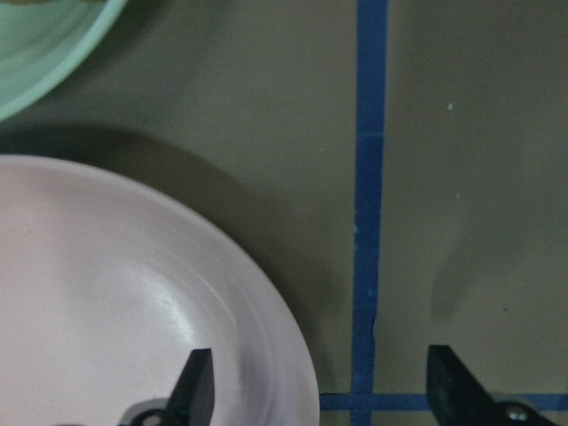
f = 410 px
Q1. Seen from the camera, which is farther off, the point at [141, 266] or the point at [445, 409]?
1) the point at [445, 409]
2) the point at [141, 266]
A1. 2)

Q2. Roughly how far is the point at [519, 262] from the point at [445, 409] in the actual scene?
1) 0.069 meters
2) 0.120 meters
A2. 1)

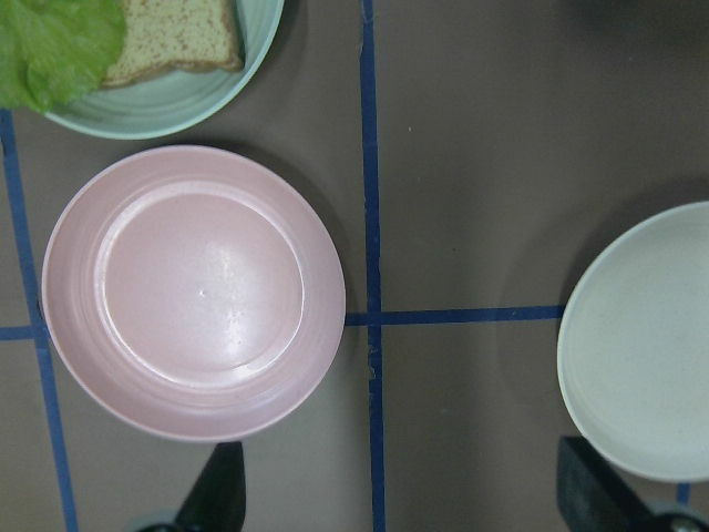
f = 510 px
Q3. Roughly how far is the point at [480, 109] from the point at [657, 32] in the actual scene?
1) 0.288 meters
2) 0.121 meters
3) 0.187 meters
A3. 2)

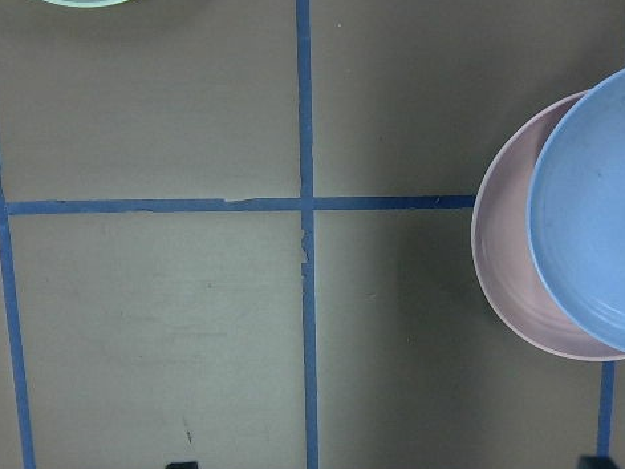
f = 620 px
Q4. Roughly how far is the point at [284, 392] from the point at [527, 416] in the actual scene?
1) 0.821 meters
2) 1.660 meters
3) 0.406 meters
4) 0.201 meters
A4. 4)

